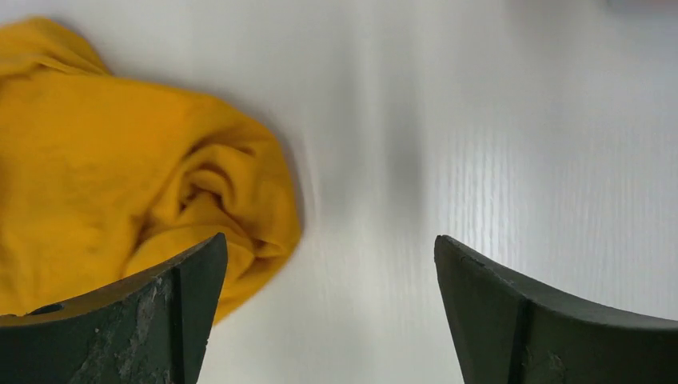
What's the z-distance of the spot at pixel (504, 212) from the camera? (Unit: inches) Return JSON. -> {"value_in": 9}
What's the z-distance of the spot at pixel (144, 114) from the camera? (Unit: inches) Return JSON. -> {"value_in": 10}
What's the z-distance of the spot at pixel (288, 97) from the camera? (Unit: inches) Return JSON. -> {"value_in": 10}
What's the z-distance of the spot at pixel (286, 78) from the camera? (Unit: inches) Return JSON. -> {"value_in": 10}
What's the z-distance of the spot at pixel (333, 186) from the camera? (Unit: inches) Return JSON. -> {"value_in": 10}
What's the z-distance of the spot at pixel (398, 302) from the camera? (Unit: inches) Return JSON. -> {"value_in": 10}
